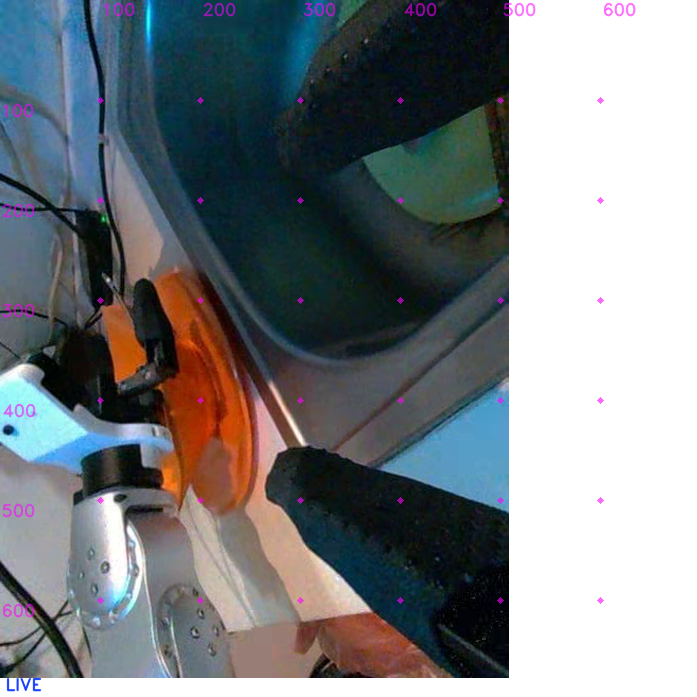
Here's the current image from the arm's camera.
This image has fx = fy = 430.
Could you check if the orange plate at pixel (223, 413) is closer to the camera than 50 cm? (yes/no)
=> Yes.
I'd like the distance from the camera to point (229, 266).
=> Roughly 33.1 cm.
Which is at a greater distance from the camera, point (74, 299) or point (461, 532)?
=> It's point (74, 299).
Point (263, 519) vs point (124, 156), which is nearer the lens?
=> Point (263, 519).
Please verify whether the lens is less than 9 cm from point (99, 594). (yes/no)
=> No.
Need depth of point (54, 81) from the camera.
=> 44.2 cm or so.
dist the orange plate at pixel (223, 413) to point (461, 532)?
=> I get 31.3 cm.
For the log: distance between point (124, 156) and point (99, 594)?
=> About 40.5 cm apart.
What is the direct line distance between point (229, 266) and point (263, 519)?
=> About 21.7 cm apart.
